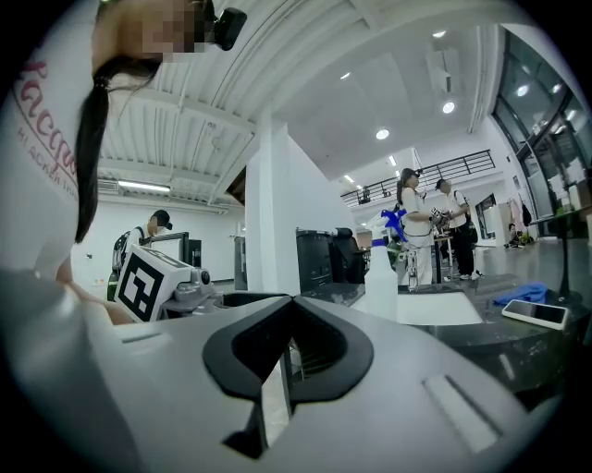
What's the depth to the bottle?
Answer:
About 0.28 m.
